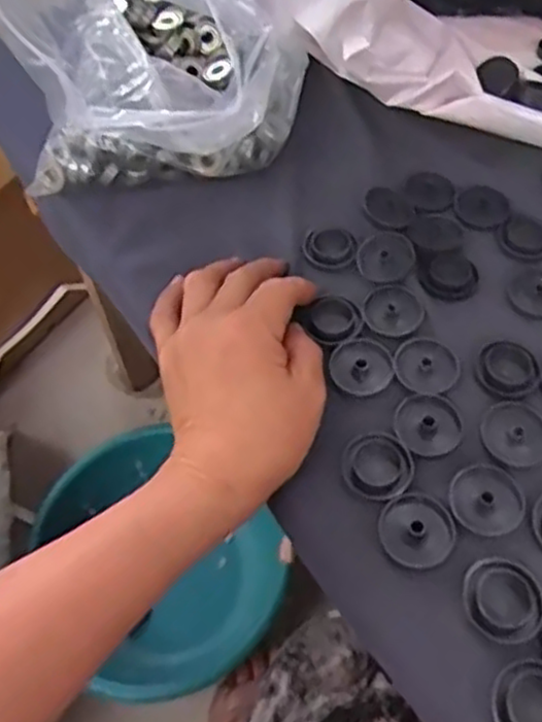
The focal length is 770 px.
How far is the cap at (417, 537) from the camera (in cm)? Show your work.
Opposite edges: (378, 532), (456, 532)
Physical size ≈ 3.6 cm
Size in the image = 456 - 378 = 78 px
Depth = focal length × physical size / size in the image = 770 × 3.6 / 78 = 35.5 cm
